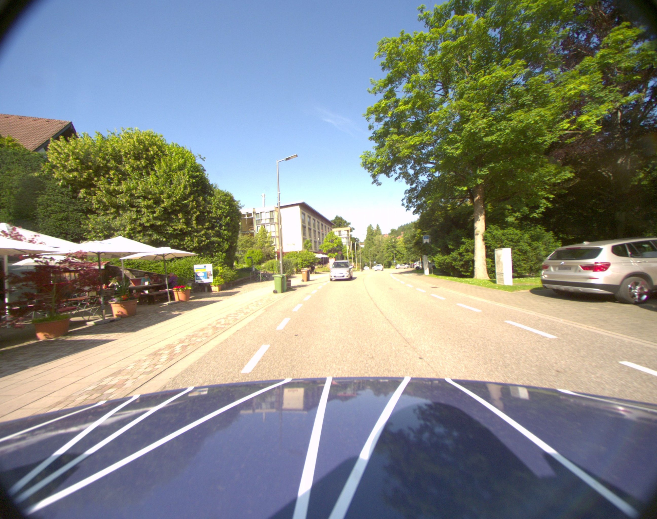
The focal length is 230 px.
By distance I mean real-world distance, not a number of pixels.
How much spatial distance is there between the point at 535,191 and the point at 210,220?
21.1 meters

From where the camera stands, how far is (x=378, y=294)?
1060 cm

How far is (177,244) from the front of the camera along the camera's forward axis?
1411cm

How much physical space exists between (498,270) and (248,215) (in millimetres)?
57065

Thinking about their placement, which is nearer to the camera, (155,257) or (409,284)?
(155,257)

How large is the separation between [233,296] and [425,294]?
30.8 ft

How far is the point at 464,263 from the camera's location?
1648 centimetres

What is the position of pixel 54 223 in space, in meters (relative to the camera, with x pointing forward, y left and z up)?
(11.74, 13.99, 1.96)

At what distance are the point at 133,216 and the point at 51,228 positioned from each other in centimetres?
350

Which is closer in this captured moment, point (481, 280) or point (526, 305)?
point (526, 305)

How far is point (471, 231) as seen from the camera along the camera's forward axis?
16.6 m

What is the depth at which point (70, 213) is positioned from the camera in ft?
39.7

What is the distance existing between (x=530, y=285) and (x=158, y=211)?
1936cm

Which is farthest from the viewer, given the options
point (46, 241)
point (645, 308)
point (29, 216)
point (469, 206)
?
point (469, 206)

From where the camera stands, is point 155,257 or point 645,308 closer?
point 645,308

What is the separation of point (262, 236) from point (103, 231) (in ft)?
88.7

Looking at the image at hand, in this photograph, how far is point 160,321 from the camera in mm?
7063

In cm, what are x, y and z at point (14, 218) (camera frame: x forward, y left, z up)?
(1115, 1525, 210)

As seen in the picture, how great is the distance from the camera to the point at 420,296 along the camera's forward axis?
9.87 metres

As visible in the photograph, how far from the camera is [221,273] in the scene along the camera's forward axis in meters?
13.7

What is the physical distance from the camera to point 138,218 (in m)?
12.9

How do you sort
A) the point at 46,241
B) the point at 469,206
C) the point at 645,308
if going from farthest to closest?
the point at 469,206, the point at 46,241, the point at 645,308

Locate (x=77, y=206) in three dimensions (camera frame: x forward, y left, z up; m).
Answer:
(12.35, 13.53, 2.95)
